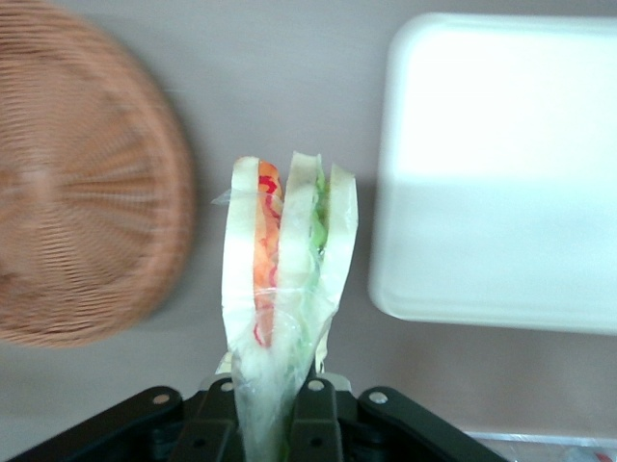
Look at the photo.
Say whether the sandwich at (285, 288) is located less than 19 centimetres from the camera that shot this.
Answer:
Yes
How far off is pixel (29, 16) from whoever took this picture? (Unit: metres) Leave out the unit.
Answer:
0.264
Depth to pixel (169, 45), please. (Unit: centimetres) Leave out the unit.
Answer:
30.6
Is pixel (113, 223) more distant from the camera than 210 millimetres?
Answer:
Yes
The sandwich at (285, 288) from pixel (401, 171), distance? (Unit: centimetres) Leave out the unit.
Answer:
21.5
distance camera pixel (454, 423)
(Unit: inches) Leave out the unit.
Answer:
16.2
